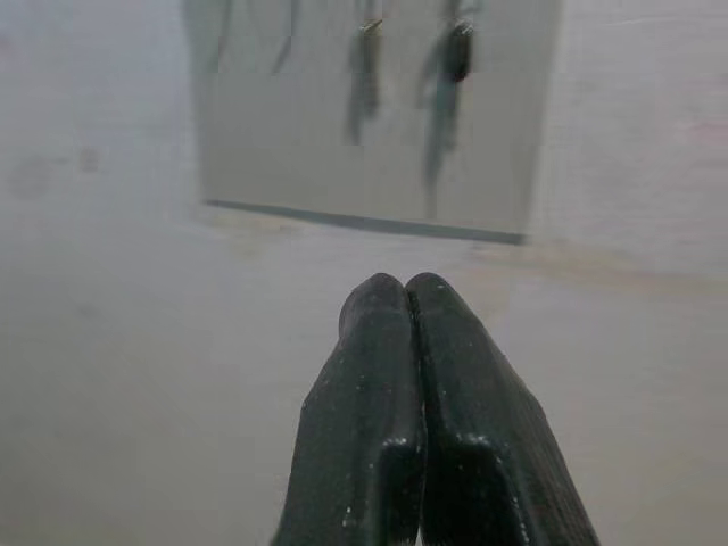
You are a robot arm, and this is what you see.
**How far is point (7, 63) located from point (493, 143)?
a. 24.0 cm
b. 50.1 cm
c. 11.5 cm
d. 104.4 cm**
b

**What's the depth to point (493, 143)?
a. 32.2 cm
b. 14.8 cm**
a

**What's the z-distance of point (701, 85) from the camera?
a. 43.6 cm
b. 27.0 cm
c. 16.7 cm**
b

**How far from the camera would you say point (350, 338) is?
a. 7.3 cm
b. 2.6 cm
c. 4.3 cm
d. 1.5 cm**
a

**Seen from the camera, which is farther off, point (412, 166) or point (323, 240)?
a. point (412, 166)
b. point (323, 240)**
b

